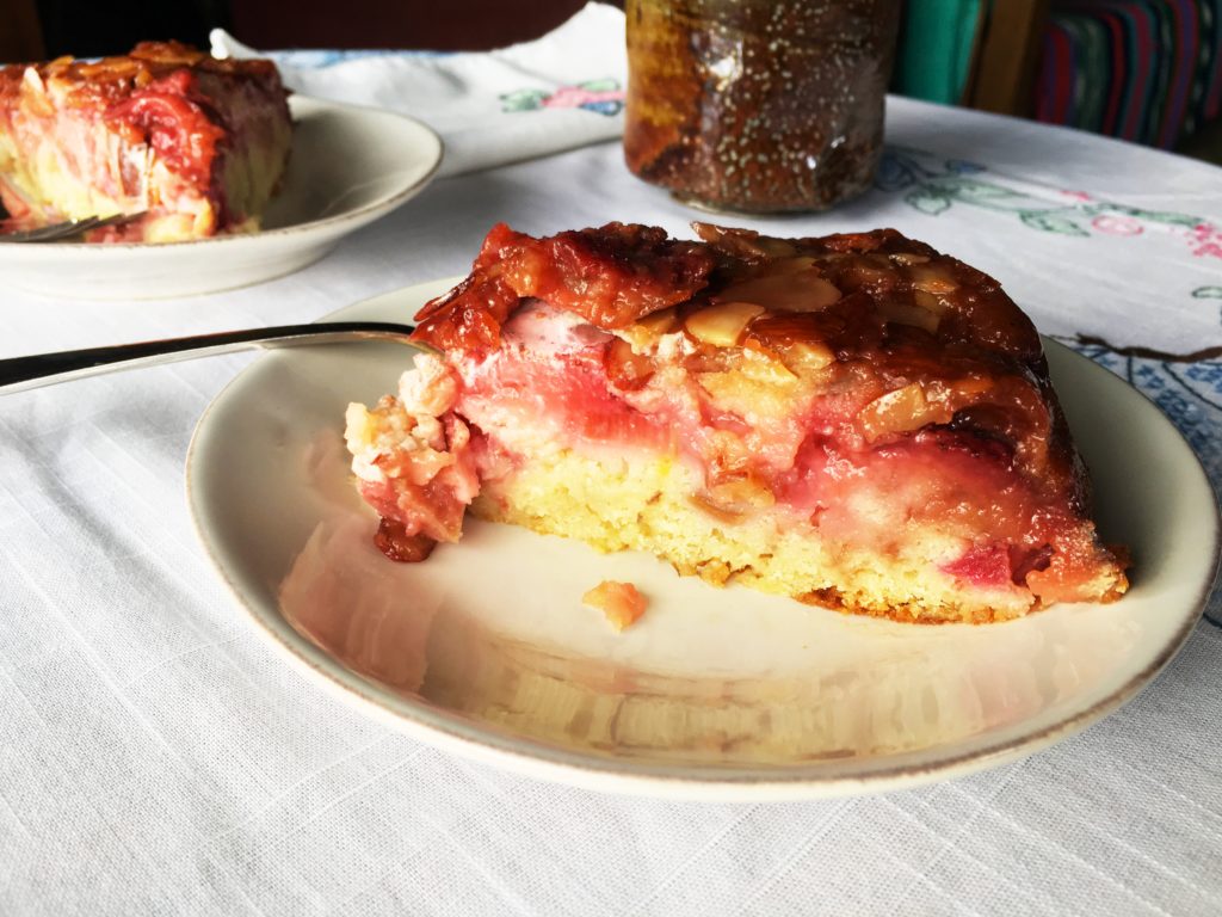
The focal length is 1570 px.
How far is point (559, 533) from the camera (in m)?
0.249
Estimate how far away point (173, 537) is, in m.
0.242
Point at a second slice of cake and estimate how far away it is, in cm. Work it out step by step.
Location: (745, 419)
Opposite edges: (353, 407), (1080, 468)
Size in pixels = sqrt((1080 - 353)**2 + (468 - 407)**2) = 730 px
Real size ~ 11.0 cm
Distance = focal length * real size / size in pixels = 1570 * 11.0 / 730 = 23.7 cm
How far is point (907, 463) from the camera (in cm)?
23.2
